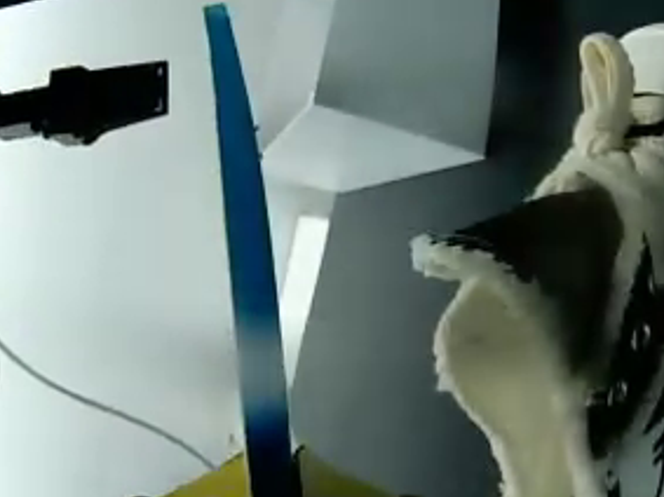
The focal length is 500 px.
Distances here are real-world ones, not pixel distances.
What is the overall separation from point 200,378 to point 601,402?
154.4 centimetres

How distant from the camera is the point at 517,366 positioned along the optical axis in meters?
0.183

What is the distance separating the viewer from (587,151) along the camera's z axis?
0.150m

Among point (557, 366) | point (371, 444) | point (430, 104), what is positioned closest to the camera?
point (557, 366)

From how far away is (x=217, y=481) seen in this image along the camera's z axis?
0.089 metres

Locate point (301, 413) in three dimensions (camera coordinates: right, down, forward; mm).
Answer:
(-41, 237, 682)

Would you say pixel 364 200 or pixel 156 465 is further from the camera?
pixel 156 465

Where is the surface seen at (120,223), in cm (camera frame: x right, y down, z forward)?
(-65.1, -8.2, 143.8)

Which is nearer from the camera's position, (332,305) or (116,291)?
(332,305)

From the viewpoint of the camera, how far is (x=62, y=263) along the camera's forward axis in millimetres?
1379

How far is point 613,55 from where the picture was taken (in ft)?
0.457

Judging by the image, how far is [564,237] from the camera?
0.127m

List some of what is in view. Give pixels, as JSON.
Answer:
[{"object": "insole", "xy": [252, 402]}]

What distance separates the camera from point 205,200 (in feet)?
4.970

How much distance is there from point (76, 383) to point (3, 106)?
149.3 cm

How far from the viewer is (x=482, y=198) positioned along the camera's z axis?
36.5 centimetres

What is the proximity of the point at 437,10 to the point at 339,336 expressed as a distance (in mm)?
400

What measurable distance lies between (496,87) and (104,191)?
1.343 m
